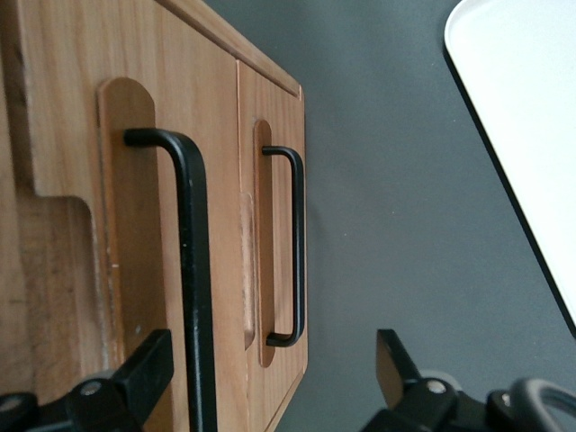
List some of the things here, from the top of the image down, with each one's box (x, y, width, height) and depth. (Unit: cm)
- wooden cabinet: [0, 0, 307, 431]; 12.0 cm
- white tray: [445, 0, 131, 331]; 32.2 cm

